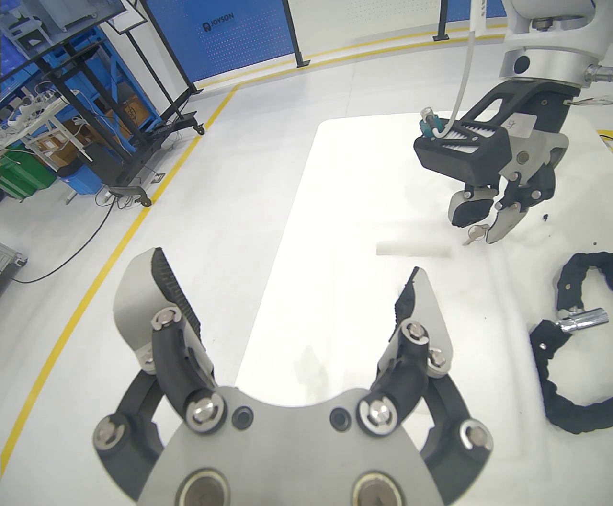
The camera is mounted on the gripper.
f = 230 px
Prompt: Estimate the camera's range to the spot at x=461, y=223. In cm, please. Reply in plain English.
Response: From the lens, the spot at x=461, y=223 is about 27.6 cm away.

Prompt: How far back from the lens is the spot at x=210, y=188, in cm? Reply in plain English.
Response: From where the picture was taken, the spot at x=210, y=188 is about 168.6 cm away.

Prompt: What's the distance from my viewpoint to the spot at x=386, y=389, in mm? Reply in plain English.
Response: Measured from the camera, the spot at x=386, y=389 is 67 mm away.

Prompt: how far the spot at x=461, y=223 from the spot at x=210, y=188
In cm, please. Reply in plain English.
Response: The estimated distance from the spot at x=210, y=188 to the spot at x=461, y=223 is 169.9 cm.

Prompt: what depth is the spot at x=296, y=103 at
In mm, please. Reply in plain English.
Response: The depth of the spot at x=296, y=103 is 2077 mm.

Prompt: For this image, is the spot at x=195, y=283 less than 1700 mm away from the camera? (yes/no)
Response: Yes.

